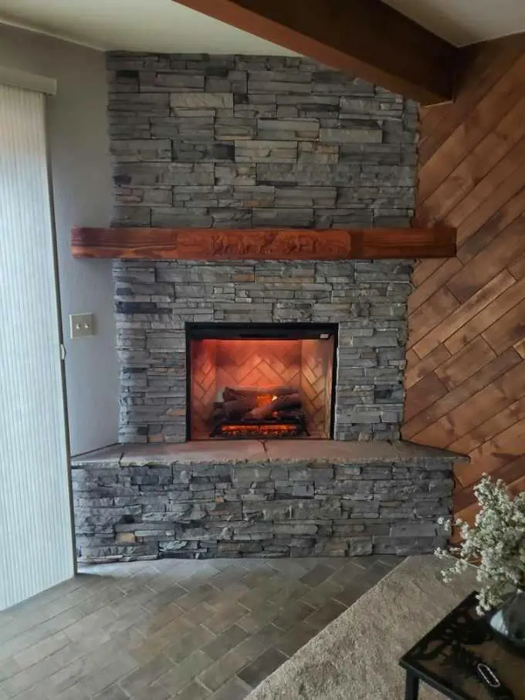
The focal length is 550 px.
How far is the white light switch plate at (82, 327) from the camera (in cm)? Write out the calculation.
Edges: (69, 325), (95, 325)
Physical span ≈ 12.3 cm
Span in the image = 95 − 69 = 26 px
Depth = focal length × physical span / span in the image = 550 × 12.3 / 26 = 260.2 cm
